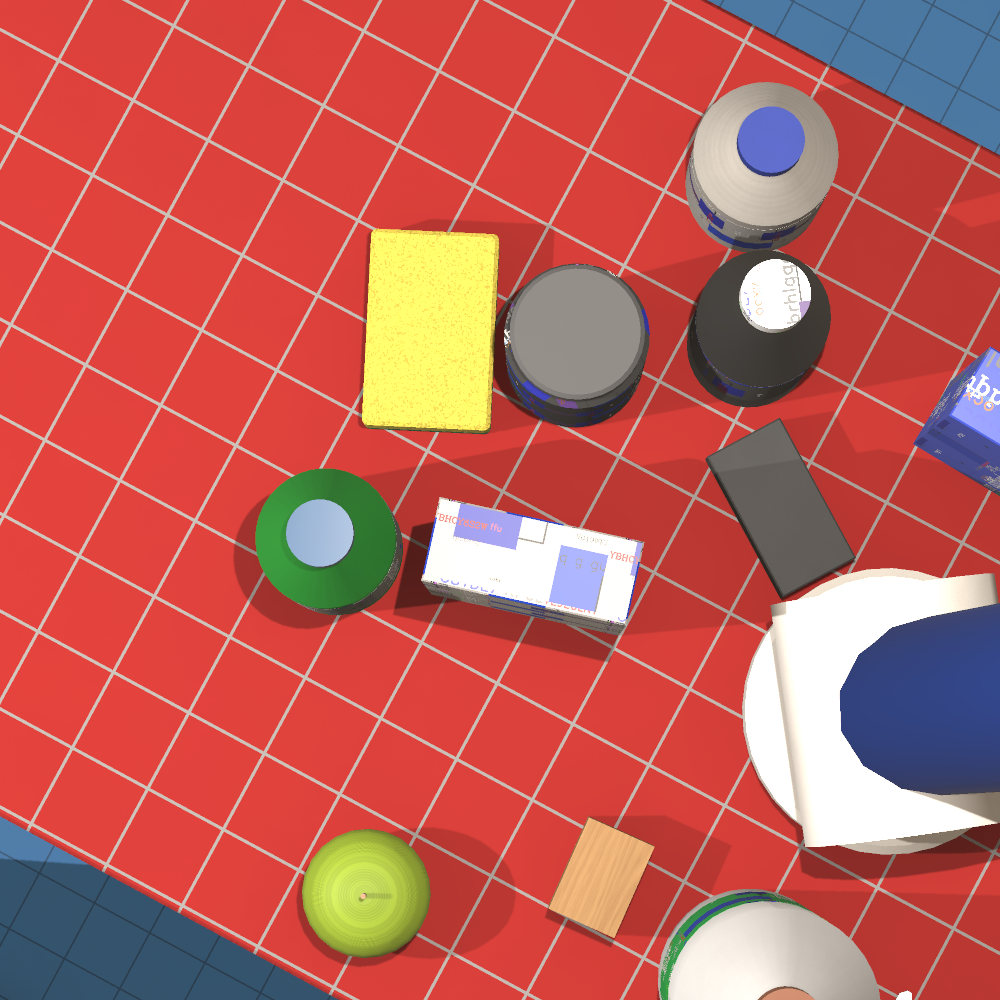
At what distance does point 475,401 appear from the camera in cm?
197.3

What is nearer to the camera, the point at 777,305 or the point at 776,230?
the point at 777,305

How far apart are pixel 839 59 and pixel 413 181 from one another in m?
1.010

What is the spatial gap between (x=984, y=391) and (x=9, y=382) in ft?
1.594

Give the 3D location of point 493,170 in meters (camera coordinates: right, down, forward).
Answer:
(-0.003, -0.160, 2.007)

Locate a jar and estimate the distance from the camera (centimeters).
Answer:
[576,344], 186.1 centimeters

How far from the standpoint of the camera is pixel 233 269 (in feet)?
6.580

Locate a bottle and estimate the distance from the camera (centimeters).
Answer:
[329, 542], 184.2 centimeters

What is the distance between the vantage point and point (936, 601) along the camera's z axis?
6.070ft

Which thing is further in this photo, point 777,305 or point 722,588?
point 722,588

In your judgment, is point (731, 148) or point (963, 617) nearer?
point (963, 617)

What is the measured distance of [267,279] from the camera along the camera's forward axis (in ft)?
6.579

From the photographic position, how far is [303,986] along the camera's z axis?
2.928m

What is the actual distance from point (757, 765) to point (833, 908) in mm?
84

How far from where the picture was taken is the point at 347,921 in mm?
1934

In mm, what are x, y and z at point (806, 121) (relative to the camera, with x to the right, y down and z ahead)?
(139, -172, 1884)

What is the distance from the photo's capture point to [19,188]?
2.009 metres

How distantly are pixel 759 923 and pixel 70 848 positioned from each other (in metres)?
0.400

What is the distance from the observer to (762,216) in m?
1.894
